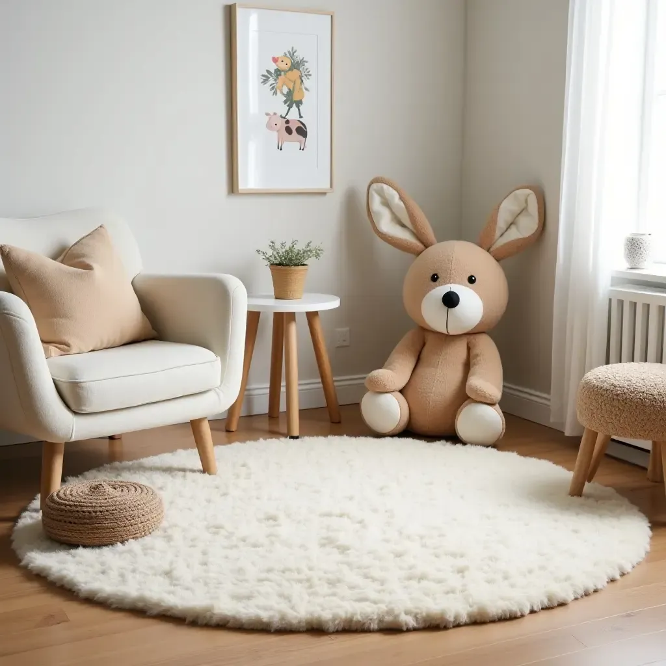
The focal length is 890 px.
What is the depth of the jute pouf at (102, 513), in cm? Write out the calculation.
Opposite edges: (41, 513), (163, 513)
Actual size ~ 32.1 cm
Apparent size = 163 - 41 = 122 px
Distance = focal length * actual size / apparent size = 890 * 32.1 / 122 = 234.2 cm
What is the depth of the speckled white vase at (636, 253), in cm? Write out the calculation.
Opposite edges: (637, 233), (637, 269)
Actual size ~ 13.0 cm
Apparent size = 269 - 233 = 36 px
Distance = focal length * actual size / apparent size = 890 * 13.0 / 36 = 321.4 cm
